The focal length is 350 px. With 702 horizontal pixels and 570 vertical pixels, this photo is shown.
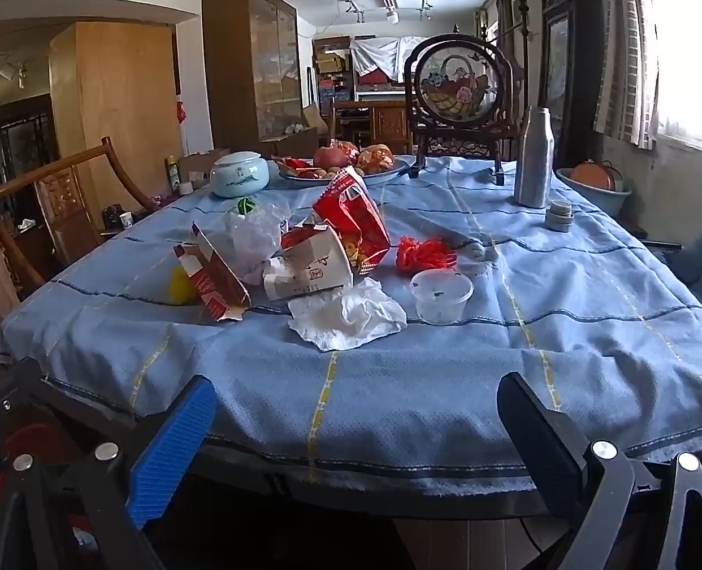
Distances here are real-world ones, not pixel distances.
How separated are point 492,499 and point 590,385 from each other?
111 mm

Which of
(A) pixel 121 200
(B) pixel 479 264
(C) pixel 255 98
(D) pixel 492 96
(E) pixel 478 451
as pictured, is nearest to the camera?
(E) pixel 478 451

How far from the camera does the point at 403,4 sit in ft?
11.186

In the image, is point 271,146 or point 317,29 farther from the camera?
point 317,29

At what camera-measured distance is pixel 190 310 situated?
13.35 inches

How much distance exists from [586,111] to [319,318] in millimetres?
1807

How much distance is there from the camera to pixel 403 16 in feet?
12.169

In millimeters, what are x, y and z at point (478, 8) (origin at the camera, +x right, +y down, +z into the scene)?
(1665, -3660, 3295)

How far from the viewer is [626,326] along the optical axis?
263 millimetres

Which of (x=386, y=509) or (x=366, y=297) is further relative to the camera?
(x=366, y=297)

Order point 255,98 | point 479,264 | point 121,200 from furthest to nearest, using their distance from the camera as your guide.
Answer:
point 255,98
point 121,200
point 479,264

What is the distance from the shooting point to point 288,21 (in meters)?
2.707

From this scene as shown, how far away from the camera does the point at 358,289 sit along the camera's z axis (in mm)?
318

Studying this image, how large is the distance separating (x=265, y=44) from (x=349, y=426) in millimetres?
3054

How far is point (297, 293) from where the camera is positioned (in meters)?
0.340

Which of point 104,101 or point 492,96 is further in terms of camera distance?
point 104,101

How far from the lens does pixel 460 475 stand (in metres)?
0.173

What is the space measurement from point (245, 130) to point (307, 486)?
106.65 inches

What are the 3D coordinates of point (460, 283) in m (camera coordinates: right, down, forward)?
(0.102, -0.001, 0.314)

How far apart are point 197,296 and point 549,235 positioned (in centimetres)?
49.5

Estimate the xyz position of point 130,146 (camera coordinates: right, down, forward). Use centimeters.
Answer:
(-154.0, -95.0, 192.8)

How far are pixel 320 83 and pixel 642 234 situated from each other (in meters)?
4.526

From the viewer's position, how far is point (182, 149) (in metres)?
2.501
